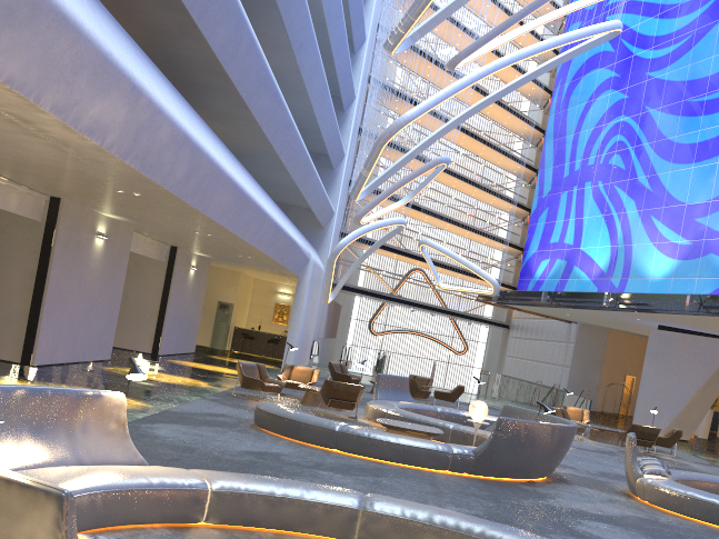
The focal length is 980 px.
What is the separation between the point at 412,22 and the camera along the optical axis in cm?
2220

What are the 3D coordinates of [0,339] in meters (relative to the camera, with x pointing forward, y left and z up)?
(19.89, 7.22, -1.42)

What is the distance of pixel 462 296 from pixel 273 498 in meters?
50.9

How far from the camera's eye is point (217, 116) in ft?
85.7

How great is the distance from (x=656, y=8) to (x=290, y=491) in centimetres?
3414

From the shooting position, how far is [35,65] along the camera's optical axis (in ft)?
29.8

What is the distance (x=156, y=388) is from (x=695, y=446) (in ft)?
71.3

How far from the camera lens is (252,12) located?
2505 centimetres

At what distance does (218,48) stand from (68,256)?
257 inches

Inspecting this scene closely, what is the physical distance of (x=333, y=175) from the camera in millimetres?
43449

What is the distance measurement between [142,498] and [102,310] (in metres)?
16.8

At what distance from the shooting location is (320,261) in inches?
1664

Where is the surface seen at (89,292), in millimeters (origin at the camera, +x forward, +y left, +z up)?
(22621, 6167, -543)

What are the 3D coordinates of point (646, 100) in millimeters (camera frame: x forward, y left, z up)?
(37488, -10819, 6349)

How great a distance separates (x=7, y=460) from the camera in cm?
728

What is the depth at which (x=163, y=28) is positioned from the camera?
18.6 m

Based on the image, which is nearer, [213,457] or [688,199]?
[213,457]

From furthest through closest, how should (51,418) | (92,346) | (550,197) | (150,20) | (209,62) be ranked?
(550,197)
(92,346)
(209,62)
(150,20)
(51,418)

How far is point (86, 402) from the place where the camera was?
26.8 ft

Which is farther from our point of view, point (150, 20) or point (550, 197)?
point (550, 197)

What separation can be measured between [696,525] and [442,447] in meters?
3.79

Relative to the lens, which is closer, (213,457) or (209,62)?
(213,457)

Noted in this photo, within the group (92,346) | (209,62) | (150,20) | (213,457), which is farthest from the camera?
(92,346)
